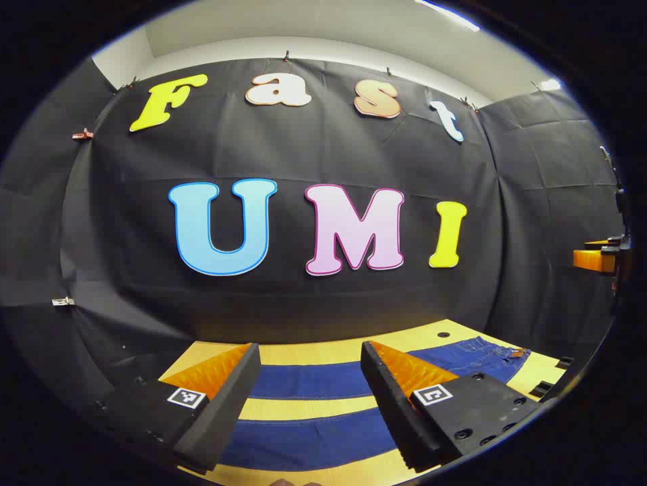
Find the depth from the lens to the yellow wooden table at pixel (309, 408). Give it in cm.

Its depth is about 35.0cm.

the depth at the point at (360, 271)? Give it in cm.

About 65.6cm.

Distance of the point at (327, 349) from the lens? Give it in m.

I'd estimate 0.650m.

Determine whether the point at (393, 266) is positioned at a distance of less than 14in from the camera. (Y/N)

N.

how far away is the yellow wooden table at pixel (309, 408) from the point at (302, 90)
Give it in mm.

The distance is about 1058mm.

